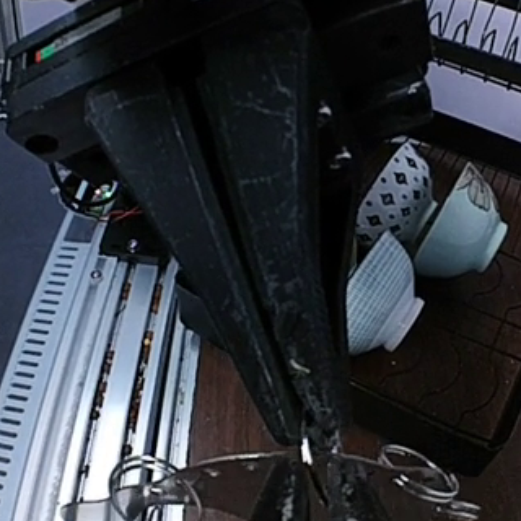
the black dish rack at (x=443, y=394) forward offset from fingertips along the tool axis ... 10 inches
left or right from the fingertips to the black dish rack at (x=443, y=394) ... right
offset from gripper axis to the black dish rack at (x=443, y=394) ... 4 inches to the right; 9 inches down
